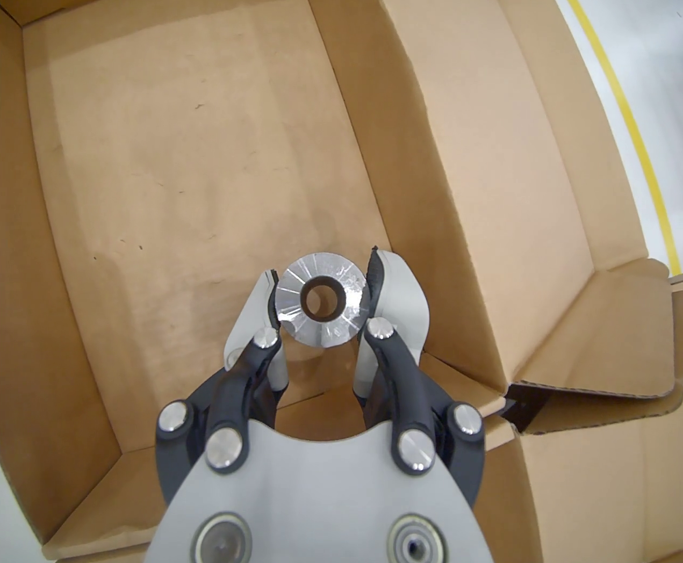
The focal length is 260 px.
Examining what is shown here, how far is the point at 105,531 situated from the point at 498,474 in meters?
0.188

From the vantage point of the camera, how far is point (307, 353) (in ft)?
0.542

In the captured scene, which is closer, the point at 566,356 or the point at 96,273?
the point at 566,356

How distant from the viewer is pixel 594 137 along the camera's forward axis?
0.223 meters

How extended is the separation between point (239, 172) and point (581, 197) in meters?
0.293

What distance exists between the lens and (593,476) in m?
0.152

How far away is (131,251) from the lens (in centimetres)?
14.8

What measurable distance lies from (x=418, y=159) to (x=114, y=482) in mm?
225

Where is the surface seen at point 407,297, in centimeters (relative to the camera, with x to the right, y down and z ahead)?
(2.5, 0.6, 10.1)

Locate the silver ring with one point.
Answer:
(343,327)

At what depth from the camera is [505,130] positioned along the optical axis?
5.68 inches

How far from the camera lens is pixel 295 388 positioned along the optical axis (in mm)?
164

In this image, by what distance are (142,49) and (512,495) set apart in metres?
0.346

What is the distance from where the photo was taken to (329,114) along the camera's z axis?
0.544 feet

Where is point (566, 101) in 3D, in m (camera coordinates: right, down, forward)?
(0.210, -0.168, 0.220)

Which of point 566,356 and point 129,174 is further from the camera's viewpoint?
point 129,174

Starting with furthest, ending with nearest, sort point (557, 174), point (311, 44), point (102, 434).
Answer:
point (557, 174), point (311, 44), point (102, 434)

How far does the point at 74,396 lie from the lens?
12.8 cm
